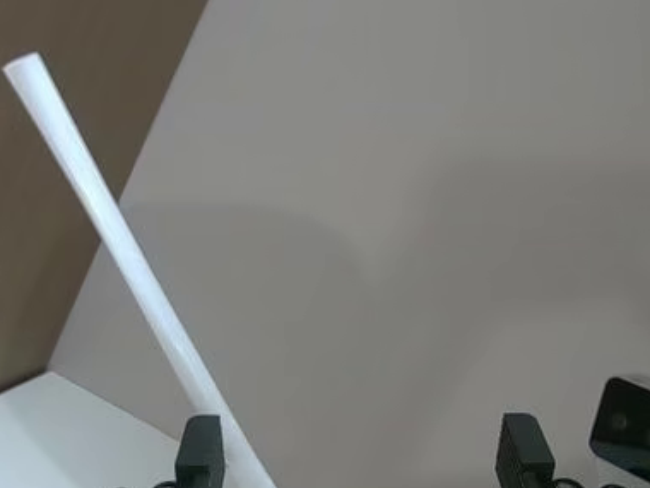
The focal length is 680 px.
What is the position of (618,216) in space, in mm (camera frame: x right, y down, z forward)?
(254, -23, 580)

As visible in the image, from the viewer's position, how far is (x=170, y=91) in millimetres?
661

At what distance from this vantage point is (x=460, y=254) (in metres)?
0.615

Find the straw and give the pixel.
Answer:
[137,269]

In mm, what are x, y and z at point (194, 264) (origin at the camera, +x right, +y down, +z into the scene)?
(-131, 21, 681)

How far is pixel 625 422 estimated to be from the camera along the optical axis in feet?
1.016

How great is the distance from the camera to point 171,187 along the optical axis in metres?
0.675

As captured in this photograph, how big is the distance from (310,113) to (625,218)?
0.964 ft

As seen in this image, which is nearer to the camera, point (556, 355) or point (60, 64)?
point (60, 64)

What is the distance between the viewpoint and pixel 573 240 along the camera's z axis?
59.1cm

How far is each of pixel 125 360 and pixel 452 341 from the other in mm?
341

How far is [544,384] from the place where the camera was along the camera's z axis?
2.013 ft

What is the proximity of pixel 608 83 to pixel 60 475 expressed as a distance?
568mm

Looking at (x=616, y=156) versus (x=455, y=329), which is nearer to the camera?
(x=616, y=156)

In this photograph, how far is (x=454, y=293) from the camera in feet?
2.038

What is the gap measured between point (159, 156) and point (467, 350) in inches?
13.87

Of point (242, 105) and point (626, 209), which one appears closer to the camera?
point (626, 209)

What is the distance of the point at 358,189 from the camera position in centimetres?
62.9
